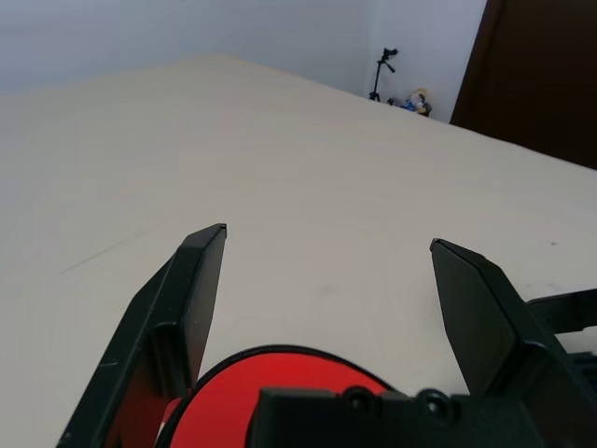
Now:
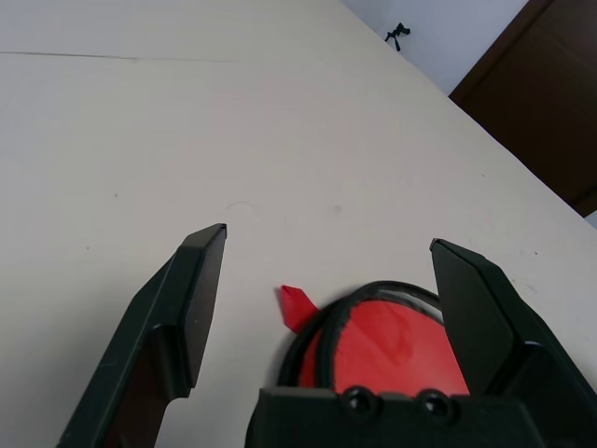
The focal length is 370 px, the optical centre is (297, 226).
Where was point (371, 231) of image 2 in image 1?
[370, 303]
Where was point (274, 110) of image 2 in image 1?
[260, 221]
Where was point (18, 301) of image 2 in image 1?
out of view
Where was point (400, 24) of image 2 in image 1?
[386, 49]
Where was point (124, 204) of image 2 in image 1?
hidden
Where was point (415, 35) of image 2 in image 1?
[403, 53]
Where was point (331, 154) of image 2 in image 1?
[319, 240]
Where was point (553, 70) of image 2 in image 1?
[551, 26]
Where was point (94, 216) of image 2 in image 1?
hidden
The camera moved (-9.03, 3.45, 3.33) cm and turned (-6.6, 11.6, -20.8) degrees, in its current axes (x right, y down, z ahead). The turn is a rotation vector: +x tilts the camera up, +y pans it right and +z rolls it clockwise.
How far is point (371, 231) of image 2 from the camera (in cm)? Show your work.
Match in image 1: (370, 303)
Lens distortion: small
Corrected for the turn = (370, 303) rotated by (6.6, -11.6, 20.8) degrees = (272, 266)
Shift in x = 272 - 371 = -99 px
Pixels from centre = 272 - 297 = -25 px
Depth = (focal length * move right - pixels from centre * move ahead) / shift = (370 * (-9.03) - (-25) * 3.33) / (-99) = (-3341.1 - (-83.25)) / (-99) = -3257.85 / (-99) = 32.9 cm
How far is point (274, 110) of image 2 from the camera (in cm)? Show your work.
Match in image 1: (260, 221)
Lens distortion: small
Corrected for the turn = (260, 221) rotated by (6.6, -11.6, 20.8) degrees = (195, 150)
Shift in x = 195 - 274 = -79 px
Pixels from centre = 195 - 297 = -102 px
Depth = (focal length * move right - pixels from centre * move ahead) / shift = (370 * (-9.03) - (-102) * 3.33) / (-79) = (-3341.1 - (-339.66)) / (-79) = -3001.44 / (-79) = 38.0 cm
